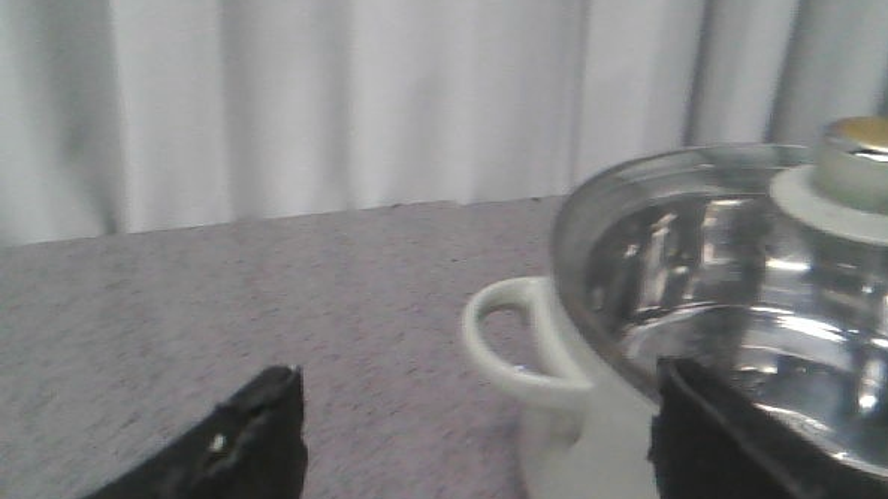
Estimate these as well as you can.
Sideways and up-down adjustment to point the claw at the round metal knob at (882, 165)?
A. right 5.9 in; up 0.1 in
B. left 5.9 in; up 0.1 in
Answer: A.
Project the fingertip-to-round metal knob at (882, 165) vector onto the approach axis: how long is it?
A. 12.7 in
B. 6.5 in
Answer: B.
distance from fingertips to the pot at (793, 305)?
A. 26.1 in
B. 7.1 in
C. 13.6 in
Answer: C.
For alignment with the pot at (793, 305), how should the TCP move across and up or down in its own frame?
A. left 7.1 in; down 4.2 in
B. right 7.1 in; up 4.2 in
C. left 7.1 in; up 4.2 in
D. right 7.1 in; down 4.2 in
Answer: D.
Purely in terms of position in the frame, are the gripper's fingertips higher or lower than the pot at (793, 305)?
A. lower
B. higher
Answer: A.
